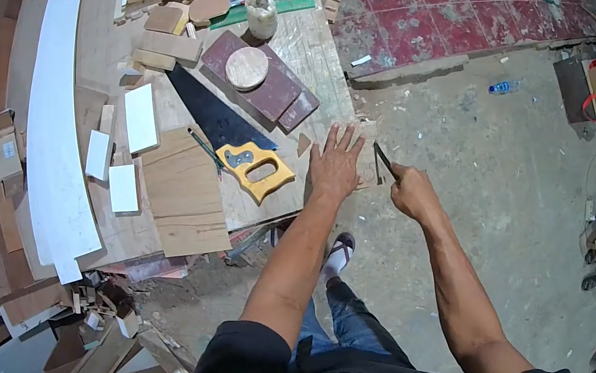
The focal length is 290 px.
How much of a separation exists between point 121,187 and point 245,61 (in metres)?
0.394

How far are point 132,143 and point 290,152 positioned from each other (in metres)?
0.371

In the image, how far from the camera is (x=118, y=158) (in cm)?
59.4

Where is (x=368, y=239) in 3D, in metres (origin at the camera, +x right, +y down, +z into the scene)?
(0.335, 0.258, 1.348)

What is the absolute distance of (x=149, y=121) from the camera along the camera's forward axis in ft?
1.903

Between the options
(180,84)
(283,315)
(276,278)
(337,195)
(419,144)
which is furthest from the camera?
(419,144)

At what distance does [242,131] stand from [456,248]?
467 mm

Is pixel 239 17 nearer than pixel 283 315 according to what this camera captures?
No

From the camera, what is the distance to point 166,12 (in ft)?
1.869

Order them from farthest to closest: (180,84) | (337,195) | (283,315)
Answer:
(180,84) → (337,195) → (283,315)

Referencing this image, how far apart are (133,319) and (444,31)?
7.396 ft

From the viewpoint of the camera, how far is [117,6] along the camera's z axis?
555 millimetres

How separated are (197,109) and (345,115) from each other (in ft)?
1.084

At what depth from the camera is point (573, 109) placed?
4.035ft

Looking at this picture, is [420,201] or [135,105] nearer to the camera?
[420,201]

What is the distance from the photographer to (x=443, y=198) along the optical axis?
1.356 m

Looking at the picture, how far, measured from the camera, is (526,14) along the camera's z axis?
1.141m

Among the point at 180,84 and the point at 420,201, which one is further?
the point at 180,84

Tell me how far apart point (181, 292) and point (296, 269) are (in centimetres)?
128.5

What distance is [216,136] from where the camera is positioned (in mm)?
598

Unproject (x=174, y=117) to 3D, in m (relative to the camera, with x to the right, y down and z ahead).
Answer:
(-0.285, -0.146, 0.596)

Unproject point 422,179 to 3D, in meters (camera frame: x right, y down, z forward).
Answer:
(0.207, -0.010, 0.448)

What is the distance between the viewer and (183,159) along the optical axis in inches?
23.64
